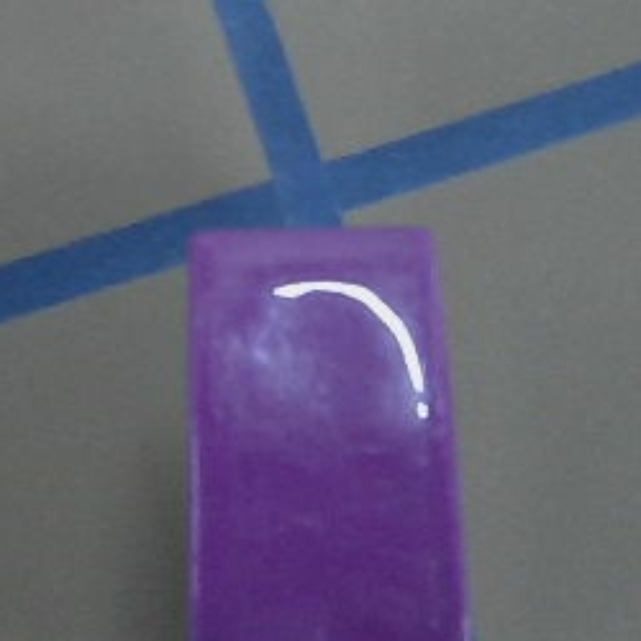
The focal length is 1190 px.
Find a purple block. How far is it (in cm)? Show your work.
Position in the image: (332, 637)
Endpoints: (193, 491), (457, 491)
Size in pixels = 457 - 193 = 264 px
Physical size ~ 3.2 cm
Distance = focal length * physical size / size in pixels = 1190 * 3.2 / 264 = 14.4 cm
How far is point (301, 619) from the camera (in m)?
0.14
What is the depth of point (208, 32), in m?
0.23
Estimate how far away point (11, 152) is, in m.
0.22
